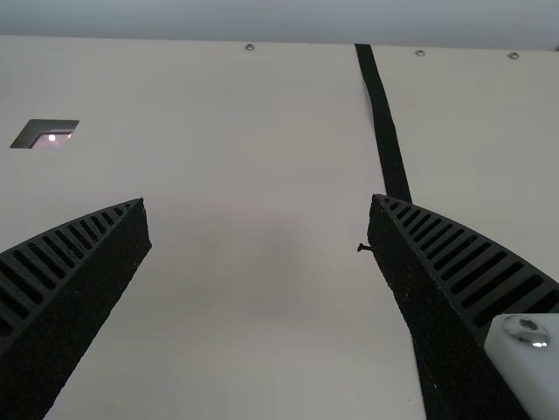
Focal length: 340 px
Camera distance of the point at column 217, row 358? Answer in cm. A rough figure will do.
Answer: Roughly 26 centimeters
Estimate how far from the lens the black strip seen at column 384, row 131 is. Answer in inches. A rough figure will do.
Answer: Roughly 16 inches
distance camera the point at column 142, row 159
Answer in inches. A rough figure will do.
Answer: Roughly 15 inches
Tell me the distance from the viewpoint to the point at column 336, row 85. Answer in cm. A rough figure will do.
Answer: Roughly 47 centimeters
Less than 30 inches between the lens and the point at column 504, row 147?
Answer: Yes
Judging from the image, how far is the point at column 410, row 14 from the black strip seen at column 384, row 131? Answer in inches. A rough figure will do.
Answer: Roughly 11 inches
